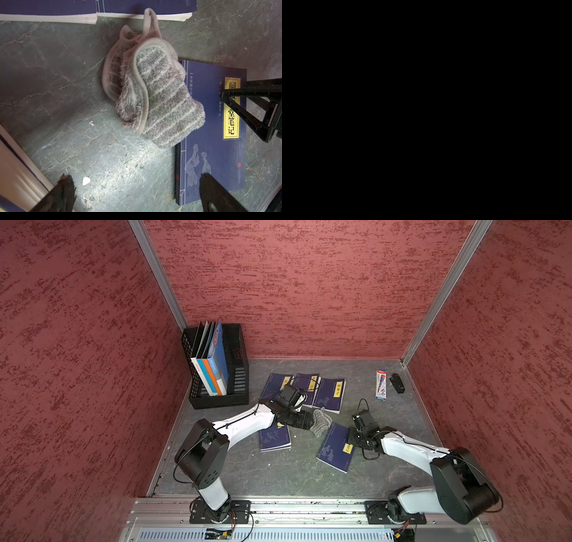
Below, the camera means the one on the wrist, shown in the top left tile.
Give the vertical distance between the gripper's pointing direction and the crumpled grey striped cloth @ <156, 102> in the hand-mounted camera view. Give it in millimeters.
=> up: 17 mm
Is the crumpled grey striped cloth @ <156, 102> left or right of the gripper, and by how much? Give it in millimeters.
=> right: 18 mm
The crumpled grey striped cloth @ <156, 102>: still ahead of the fingertips after they advance 87 mm in the direction they face?
A: Yes
B: No
=> B
